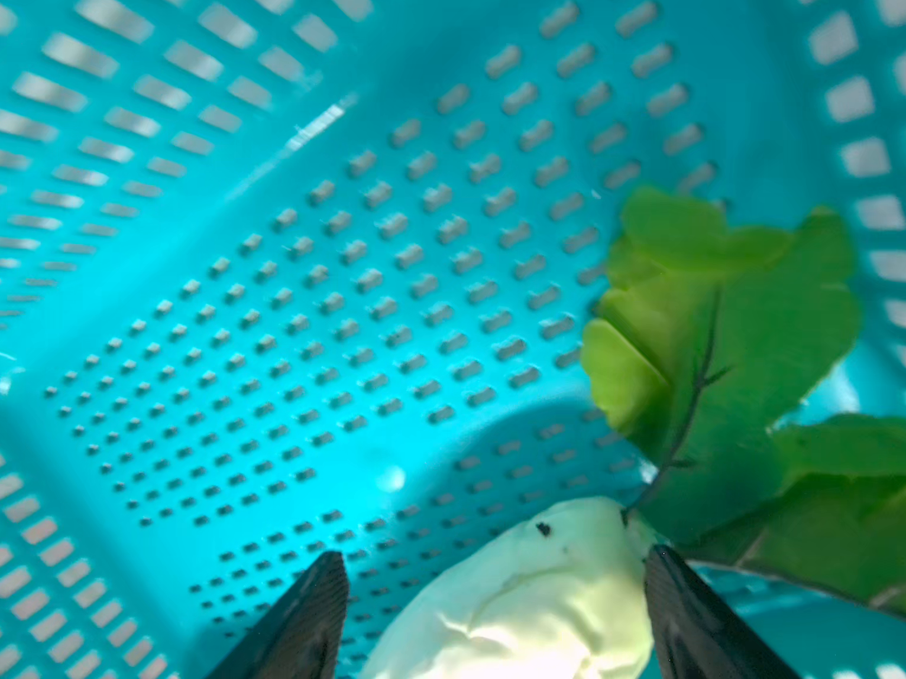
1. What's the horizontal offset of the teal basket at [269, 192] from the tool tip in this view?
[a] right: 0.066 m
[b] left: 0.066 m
[b]
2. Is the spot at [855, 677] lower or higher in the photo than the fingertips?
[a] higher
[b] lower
[b]
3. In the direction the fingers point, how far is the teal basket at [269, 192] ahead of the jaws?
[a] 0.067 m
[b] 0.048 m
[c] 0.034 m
[a]
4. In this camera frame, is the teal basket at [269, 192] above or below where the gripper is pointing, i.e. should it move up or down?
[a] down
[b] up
[b]
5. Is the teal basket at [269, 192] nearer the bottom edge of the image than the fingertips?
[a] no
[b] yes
[a]
